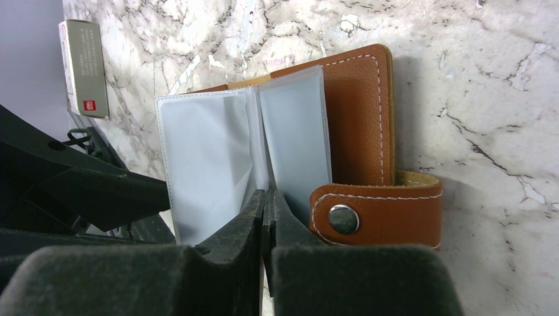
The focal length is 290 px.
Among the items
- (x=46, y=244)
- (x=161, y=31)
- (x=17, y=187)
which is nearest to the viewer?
(x=46, y=244)

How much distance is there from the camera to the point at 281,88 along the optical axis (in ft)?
0.377

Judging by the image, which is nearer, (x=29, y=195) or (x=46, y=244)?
(x=46, y=244)

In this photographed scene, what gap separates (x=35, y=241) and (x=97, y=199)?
48 millimetres

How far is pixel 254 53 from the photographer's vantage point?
0.495 ft

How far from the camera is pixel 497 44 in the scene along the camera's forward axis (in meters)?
0.078

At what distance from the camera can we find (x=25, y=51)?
50.8cm

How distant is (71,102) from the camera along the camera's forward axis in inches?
14.61

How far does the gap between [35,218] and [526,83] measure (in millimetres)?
232

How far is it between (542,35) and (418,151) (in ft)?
0.142

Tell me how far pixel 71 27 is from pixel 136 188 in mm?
284

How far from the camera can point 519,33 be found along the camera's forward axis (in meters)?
0.074

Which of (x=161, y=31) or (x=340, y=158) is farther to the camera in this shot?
(x=161, y=31)

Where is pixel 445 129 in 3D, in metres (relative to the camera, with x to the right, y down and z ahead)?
(0.052, -0.010, 0.091)

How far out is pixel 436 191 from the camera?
79 mm

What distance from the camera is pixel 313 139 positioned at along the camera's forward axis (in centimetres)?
10.7

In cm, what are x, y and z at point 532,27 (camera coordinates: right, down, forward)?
(6.4, -3.4, 7.2)
